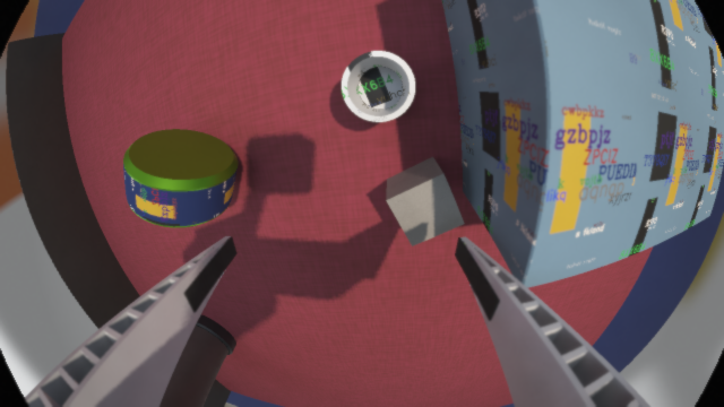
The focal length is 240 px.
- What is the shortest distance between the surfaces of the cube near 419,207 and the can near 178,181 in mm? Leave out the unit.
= 98
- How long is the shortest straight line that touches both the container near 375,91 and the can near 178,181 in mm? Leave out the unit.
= 84
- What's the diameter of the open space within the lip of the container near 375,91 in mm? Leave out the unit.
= 31
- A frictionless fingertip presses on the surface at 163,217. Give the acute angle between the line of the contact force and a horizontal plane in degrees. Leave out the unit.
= 60
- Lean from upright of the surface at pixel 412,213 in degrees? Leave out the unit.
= 90
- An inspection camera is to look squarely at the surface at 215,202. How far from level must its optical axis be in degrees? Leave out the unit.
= 12
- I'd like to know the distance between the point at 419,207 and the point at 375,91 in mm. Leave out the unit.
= 77
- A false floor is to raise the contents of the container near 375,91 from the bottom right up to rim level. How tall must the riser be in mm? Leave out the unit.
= 32
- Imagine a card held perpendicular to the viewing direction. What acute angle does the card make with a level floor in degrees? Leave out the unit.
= 27
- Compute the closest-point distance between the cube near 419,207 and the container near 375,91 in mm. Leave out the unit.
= 38
